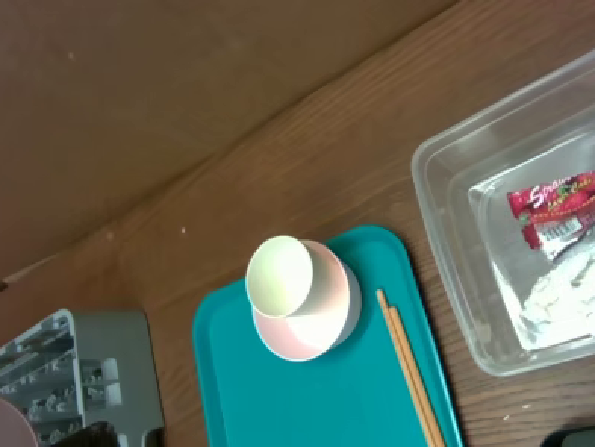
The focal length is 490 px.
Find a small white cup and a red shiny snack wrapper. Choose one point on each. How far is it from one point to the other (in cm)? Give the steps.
Small white cup: at (286, 278), depth: about 45.6 cm
Red shiny snack wrapper: at (559, 206), depth: about 38.0 cm
Difference in the image plane: about 22.8 cm
Depth difference = 45.6 - 38.0 = 7.6 cm
Distance = sqrt(difference in the image plane^2 + depth difference^2) = sqrt(22.8^2 + 7.6^2) = 24.0 cm
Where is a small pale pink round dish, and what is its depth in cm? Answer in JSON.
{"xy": [300, 335], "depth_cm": 48.8}
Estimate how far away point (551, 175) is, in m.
0.430
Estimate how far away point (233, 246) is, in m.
0.618
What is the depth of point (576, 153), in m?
0.422
